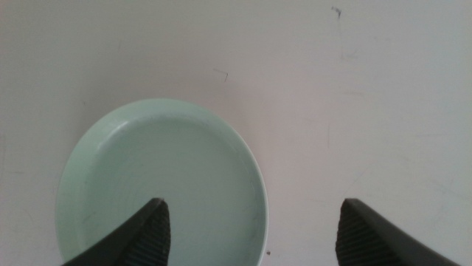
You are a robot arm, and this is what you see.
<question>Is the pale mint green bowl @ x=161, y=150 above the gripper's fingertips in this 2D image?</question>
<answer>yes</answer>
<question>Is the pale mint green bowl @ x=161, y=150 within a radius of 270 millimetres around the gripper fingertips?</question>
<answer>yes</answer>
